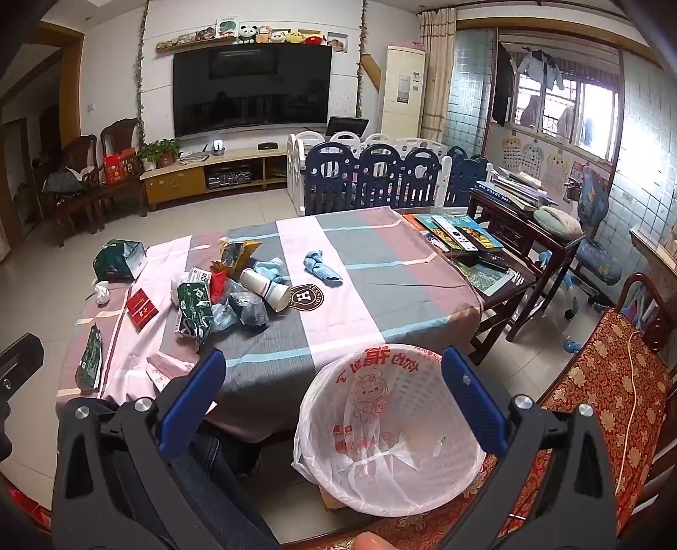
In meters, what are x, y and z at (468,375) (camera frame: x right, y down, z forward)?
(0.050, 0.038, 0.084)

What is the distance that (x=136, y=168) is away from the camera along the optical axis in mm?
1804

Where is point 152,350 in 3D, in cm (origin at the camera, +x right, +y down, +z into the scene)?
(-33.6, 13.9, 37.7)

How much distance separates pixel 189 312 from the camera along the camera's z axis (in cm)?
38.1

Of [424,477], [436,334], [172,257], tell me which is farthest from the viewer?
[172,257]

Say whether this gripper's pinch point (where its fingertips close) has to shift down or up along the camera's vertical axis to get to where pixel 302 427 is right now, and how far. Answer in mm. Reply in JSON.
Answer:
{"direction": "down", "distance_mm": 165}

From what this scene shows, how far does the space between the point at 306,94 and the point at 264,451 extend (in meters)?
2.980

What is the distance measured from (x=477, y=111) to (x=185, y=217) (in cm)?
312.3

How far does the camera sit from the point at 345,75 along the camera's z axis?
2308 mm

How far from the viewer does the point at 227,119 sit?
2179 mm

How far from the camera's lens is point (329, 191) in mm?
1778

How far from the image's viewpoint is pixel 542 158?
2361mm

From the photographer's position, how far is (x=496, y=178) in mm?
948

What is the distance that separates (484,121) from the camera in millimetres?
2078

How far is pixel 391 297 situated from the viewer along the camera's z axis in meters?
0.541

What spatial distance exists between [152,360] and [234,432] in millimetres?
194

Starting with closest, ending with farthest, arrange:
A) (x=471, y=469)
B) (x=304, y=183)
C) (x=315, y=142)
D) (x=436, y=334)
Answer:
(x=471, y=469), (x=436, y=334), (x=304, y=183), (x=315, y=142)

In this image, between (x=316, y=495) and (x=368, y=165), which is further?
(x=368, y=165)

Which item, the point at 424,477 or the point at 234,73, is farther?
the point at 234,73

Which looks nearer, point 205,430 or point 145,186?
point 205,430

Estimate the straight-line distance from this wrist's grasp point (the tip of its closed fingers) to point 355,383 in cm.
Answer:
34.0

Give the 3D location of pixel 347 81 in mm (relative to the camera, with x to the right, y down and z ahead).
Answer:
(134, -2195, 2358)

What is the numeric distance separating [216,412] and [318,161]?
160.4 centimetres

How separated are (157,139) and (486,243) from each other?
298.6 cm

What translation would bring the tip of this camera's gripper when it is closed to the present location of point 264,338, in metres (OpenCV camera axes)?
(-0.126, 0.075, 0.306)

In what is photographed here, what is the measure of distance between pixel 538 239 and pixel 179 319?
1.176m

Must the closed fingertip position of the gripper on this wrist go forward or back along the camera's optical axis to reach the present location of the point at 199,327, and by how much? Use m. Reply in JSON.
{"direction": "forward", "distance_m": 0.249}
